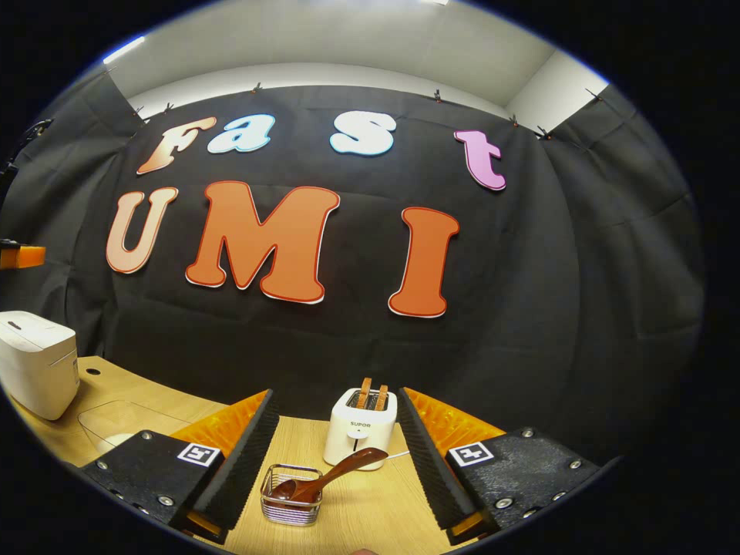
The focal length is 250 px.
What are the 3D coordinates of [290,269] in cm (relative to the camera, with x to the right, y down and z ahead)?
(-18.8, -2.2, 56.4)

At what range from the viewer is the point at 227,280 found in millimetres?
534

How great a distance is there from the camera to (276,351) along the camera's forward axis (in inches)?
21.84

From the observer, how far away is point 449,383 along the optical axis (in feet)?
2.106

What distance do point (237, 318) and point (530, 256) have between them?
2.911 feet

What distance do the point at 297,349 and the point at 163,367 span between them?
0.423 meters

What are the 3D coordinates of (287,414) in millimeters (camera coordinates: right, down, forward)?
(-216, 427, 558)

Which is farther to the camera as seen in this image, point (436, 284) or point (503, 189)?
point (503, 189)

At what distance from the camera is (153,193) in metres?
0.503

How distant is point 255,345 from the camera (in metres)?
0.545

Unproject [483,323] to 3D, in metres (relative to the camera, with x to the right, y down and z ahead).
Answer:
(0.338, 0.149, 0.669)

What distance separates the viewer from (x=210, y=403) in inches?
19.91

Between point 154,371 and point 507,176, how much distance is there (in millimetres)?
1418

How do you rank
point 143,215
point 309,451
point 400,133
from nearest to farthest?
point 309,451 < point 143,215 < point 400,133

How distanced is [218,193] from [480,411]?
102.8cm

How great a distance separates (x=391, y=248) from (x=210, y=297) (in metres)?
0.484

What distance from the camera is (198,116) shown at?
58.4 centimetres

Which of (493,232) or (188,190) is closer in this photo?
(188,190)

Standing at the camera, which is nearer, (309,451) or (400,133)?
(309,451)

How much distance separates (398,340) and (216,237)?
0.555 meters

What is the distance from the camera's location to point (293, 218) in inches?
22.75

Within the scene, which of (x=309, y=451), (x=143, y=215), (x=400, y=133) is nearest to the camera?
(x=309, y=451)

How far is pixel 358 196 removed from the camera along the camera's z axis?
63.0cm
